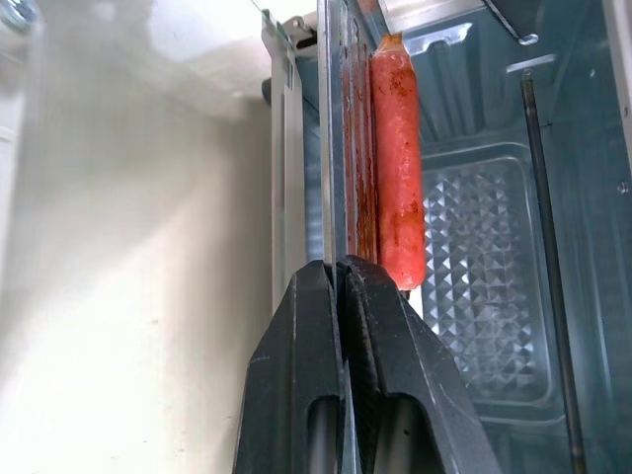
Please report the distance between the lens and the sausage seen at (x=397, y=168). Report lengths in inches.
5.7 in
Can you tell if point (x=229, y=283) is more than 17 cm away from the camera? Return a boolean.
true
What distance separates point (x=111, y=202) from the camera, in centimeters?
15.8 cm
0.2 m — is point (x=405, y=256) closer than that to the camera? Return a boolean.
true
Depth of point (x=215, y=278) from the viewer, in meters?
0.209 m
